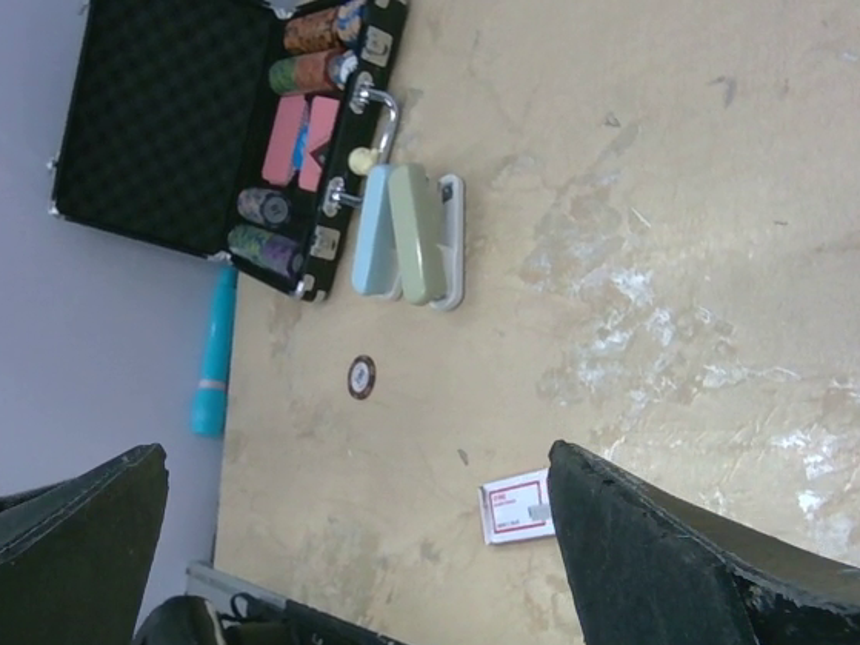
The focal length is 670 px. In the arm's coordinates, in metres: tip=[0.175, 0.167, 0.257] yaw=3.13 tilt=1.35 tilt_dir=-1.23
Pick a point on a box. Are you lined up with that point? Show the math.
Box: at (516, 519)
Where the gripper would land if lowered straight down: (850, 552)
Gap right in the image ≈ -0.172 m
Gap up in the image ≈ 0.033 m
Image right, in the arm's axes = (cos(yaw), sin(yaw)) = (cos(3.13), sin(3.13)) = (-1.000, 0.012)
Image up, in the arm's axes = (-sin(yaw), cos(yaw)) = (-0.012, -1.000)
Move = gap right * image right + gap up * image up = -0.172 * (-1.000, 0.012) + 0.033 * (-0.012, -1.000) = (0.172, -0.035) m
New position = tip + move = (0.175, 0.167) + (0.172, -0.035) = (0.347, 0.132) m
Distance to move = sqrt(0.172^2 + (-0.035)^2) = 0.176 m
Lined up (within 0.02 m)? 0.176 >= 0.02, so no
